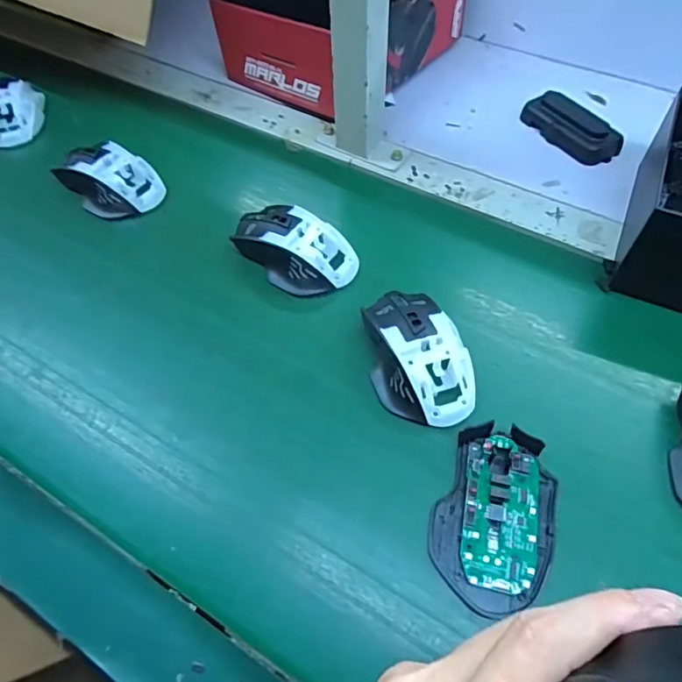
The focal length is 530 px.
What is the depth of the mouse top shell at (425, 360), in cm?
39.4
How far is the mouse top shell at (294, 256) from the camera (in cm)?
45.7
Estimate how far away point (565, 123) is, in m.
0.544
